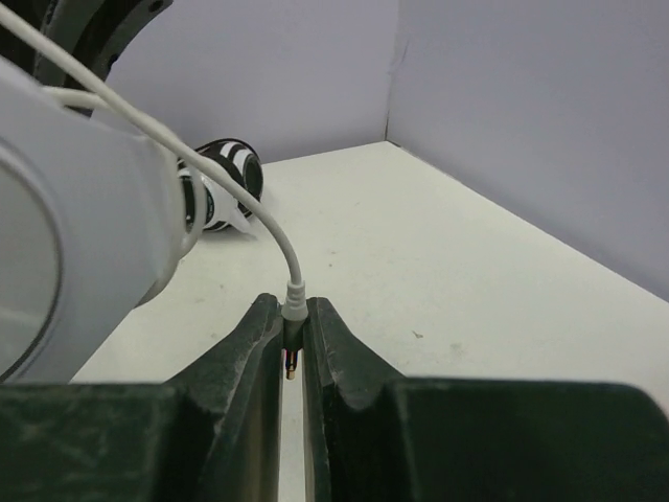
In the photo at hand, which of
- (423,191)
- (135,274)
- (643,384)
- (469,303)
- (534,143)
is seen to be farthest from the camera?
(423,191)

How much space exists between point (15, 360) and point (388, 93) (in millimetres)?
880

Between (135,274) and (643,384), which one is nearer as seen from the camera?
(135,274)

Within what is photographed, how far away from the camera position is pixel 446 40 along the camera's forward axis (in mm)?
727

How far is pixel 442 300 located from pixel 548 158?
0.881 ft

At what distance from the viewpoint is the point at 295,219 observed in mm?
631

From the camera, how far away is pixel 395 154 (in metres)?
0.846

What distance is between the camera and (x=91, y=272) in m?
0.088

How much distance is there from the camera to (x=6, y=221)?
0.232ft

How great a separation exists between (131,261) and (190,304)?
38.9 centimetres

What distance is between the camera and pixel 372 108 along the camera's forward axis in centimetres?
87.7

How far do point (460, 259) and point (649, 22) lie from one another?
309 mm

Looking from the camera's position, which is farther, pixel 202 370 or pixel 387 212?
pixel 387 212

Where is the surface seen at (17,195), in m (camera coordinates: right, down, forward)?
(-0.053, -0.009, 0.072)

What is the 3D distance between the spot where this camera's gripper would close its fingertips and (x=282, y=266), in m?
0.392

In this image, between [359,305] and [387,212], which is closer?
[359,305]

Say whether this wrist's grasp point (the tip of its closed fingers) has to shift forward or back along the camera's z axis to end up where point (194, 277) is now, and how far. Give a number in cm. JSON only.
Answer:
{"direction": "forward", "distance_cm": 35.9}

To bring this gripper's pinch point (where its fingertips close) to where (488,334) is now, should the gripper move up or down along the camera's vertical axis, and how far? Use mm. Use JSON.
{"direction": "down", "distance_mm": 64}

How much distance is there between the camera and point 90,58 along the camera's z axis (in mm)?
188

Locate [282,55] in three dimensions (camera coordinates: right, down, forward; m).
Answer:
(-0.085, -0.321, 0.739)

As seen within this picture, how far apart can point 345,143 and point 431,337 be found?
530 millimetres

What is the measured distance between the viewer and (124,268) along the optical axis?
3.85 inches

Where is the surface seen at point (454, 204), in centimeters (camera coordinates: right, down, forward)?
(17.7, -6.9, 69.0)

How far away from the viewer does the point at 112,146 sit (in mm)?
92

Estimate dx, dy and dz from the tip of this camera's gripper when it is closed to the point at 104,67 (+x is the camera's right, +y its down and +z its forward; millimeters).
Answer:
(-90, -101, 48)

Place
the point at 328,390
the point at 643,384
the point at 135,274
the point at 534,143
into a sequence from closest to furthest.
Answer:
the point at 328,390
the point at 135,274
the point at 643,384
the point at 534,143

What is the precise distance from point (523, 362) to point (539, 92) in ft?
1.203
